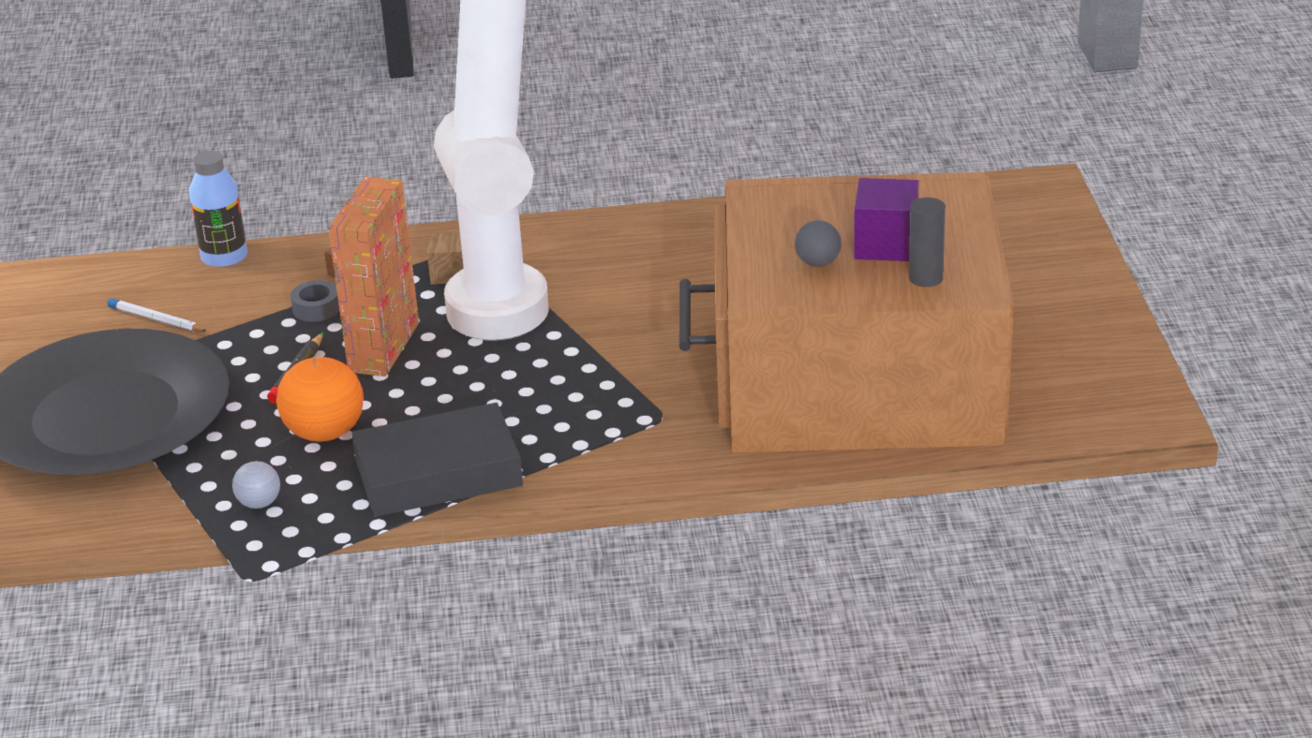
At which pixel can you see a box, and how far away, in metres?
[437, 459], 2.218 metres

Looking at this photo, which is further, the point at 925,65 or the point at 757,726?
the point at 925,65

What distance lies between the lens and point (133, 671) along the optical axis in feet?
10.340

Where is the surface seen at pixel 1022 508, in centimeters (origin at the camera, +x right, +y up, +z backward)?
(50.5, -19.2, -335.3)

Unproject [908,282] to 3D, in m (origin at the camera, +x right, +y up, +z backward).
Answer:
(0.230, 0.079, -2.217)

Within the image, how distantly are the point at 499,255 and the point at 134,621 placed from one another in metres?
1.088

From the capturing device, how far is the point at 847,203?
2.336 metres

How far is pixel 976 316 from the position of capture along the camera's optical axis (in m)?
2.180

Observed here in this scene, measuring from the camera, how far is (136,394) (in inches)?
93.59

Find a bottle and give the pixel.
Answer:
(216, 212)

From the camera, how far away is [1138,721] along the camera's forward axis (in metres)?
2.996

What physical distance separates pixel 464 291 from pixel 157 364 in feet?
1.022

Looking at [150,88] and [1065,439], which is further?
[150,88]

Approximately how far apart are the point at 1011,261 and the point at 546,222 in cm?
49.9

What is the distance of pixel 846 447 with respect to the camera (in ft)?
7.430

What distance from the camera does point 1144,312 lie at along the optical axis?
2.433 metres

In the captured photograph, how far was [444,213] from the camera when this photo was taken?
160.27 inches

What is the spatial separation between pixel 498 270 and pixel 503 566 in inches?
37.79

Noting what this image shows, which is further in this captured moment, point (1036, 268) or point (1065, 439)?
point (1036, 268)
